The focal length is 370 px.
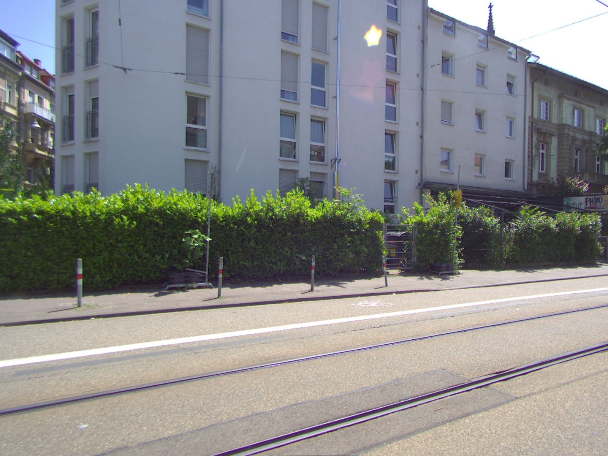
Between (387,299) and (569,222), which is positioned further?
(569,222)

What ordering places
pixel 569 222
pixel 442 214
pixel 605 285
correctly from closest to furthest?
pixel 605 285 < pixel 442 214 < pixel 569 222

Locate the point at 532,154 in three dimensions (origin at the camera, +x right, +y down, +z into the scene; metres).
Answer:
(17.19, -5.32, 27.41)

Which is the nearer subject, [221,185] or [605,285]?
[605,285]

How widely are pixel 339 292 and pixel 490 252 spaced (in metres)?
10.4

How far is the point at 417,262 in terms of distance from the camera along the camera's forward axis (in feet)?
45.5

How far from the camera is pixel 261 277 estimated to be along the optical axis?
1106 centimetres

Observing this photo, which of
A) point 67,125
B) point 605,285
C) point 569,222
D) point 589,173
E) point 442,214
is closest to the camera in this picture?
point 605,285

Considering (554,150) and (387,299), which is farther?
(554,150)

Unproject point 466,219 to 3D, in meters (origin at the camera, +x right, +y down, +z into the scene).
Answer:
(7.80, -0.37, 17.53)

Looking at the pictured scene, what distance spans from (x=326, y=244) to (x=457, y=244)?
885 centimetres

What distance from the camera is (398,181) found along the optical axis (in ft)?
69.3

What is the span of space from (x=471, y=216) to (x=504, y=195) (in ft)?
33.4

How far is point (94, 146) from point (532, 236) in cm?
1912

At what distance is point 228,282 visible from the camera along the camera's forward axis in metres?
10.4

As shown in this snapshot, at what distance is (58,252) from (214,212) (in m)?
3.66

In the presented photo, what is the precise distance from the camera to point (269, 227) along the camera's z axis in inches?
439

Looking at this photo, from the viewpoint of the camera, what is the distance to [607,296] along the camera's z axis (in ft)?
28.6

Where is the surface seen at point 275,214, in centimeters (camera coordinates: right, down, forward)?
(-83, -37, 1110)

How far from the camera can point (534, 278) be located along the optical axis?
1323 centimetres

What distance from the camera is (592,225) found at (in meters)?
19.0

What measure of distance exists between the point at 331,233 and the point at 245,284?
3457 millimetres

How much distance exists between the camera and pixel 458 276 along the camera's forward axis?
13.0 m
